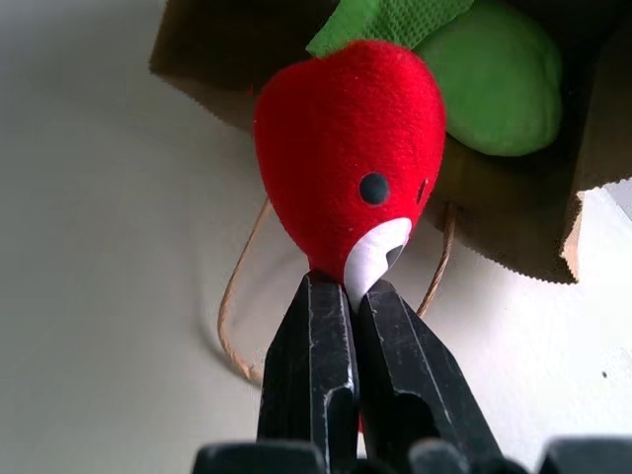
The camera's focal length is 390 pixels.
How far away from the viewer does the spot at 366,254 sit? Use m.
0.080
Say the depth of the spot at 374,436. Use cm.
6.3
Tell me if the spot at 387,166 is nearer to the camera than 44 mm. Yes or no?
No
